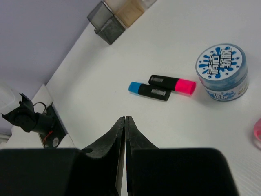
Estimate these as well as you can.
Input: Please tell me how long the patterned tub at (221, 72) is. (Unit: centimetres) Digits only.
Output: 8.9
Input: Report the depth value at the blue-and-black marker at (149, 91). (Unit: centimetres) Digits only.
Output: 34.8
